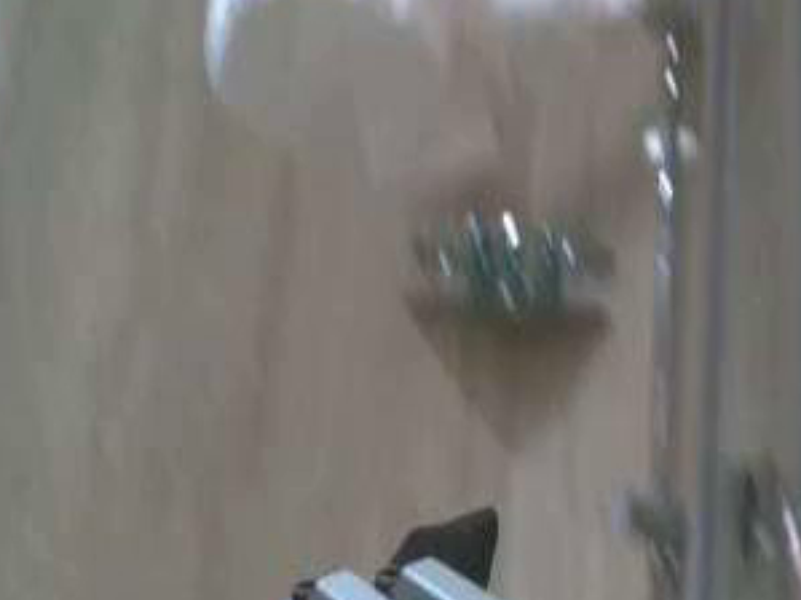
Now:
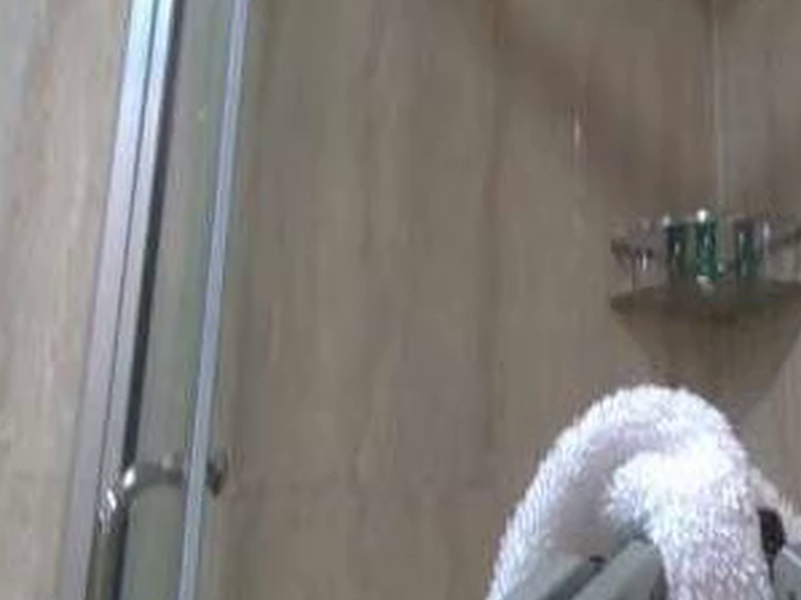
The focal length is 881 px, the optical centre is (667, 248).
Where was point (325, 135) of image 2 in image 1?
[101, 78]
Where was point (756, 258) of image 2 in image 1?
[558, 277]
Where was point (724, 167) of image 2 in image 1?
[537, 181]
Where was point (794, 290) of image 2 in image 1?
[591, 314]
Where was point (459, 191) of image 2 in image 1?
[251, 161]
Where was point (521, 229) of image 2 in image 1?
[317, 210]
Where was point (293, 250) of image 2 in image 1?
[49, 195]
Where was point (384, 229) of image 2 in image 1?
[160, 188]
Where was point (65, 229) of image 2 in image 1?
out of view
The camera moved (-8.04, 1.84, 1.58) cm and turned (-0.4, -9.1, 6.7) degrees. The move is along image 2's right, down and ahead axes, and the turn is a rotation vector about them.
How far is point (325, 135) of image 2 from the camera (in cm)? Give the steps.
Match in image 1: (101, 78)
Lens distortion: small, but non-square pixels can throw off triangulation
Depth by eye ≈ 112.0 cm
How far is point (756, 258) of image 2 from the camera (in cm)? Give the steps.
Match in image 1: (558, 277)
Lens distortion: small
Without the rotation = (558, 277) rotated by (0.4, 9.1, -6.7) degrees = (702, 275)
Shift in x = 702 - 756 = -54 px
Pixels from centre = 702 - 667 = 35 px
Depth = (focal length * move right - pixels from centre * move ahead) / shift = (881 * (-8.04) - 35 * 1.58) / (-54) = (-7083.24 - 55.3) / (-54) = -7138.54 / (-54) = 132.2 cm
